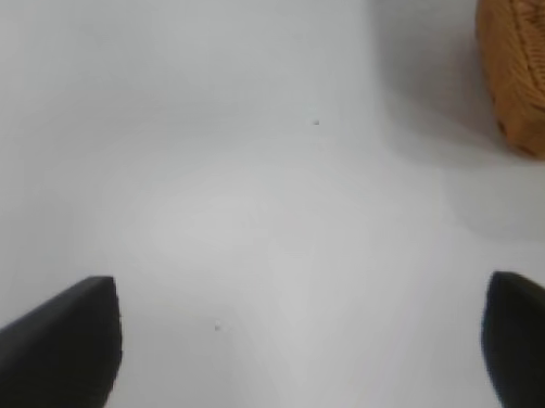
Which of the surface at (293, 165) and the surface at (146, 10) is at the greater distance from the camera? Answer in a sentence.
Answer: That's the surface at (146, 10).
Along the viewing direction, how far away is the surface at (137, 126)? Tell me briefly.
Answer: About 40.9 centimeters from the camera.
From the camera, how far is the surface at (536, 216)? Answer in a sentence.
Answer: It's roughly 37.7 centimeters from the lens.
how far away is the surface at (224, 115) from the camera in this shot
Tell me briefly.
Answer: Depth: 41.5 centimeters.
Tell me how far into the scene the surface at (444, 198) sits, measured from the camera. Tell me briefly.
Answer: Around 38.4 centimeters.
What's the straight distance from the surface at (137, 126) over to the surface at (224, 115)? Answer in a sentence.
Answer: It comes to 6.2 centimeters.
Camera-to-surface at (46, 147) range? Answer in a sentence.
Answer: I'd estimate 39.9 centimeters.
